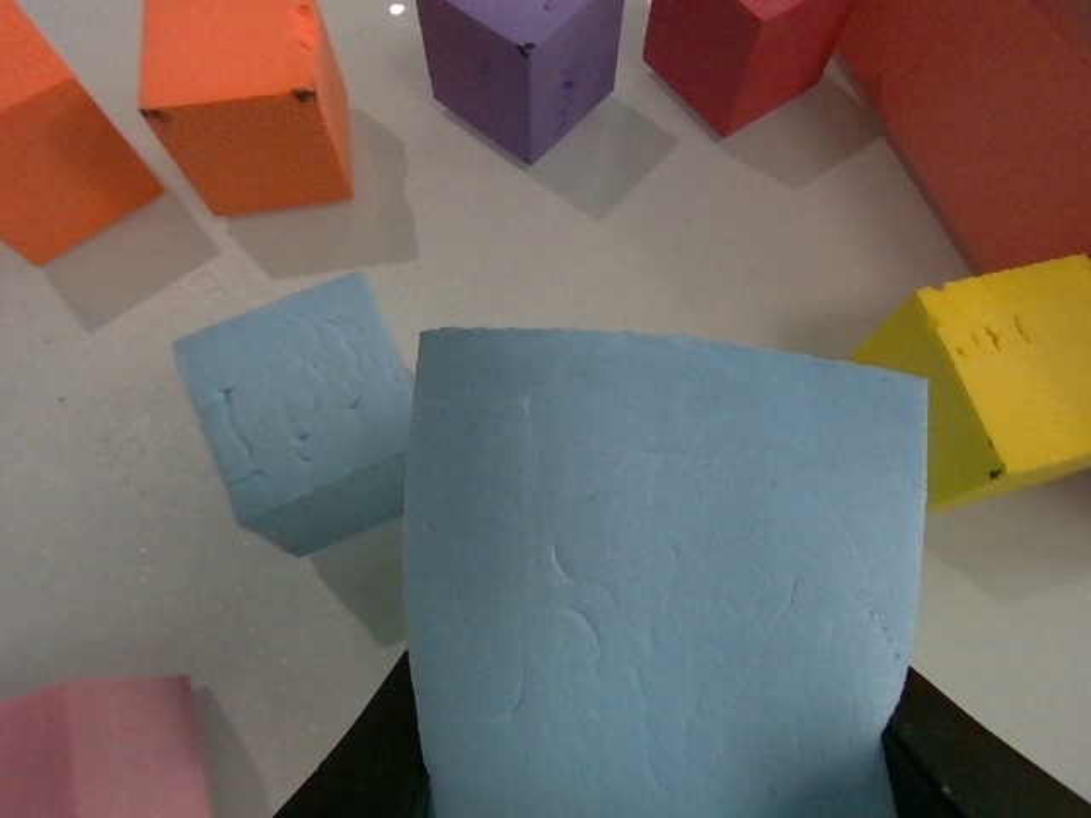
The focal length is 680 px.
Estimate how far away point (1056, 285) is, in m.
0.205
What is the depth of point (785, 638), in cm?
6.8
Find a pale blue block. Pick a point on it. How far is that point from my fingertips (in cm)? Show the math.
Where the fingertips would meet: at (605, 562), depth ≈ 10.2 cm
Pale blue block: at (665, 581), depth ≈ 6.8 cm
Forward = object depth − fingertip depth = 6.8 − 10.2 = -3.4 cm
Right of the fingertips ≈ 0.3 cm
Down from the fingertips ≈ -0.5 cm
Distance = √(forward² + right² + down²) = √((-3.4)² + 0.3² + (-0.5)²) = 3.4 cm
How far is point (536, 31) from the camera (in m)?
0.243
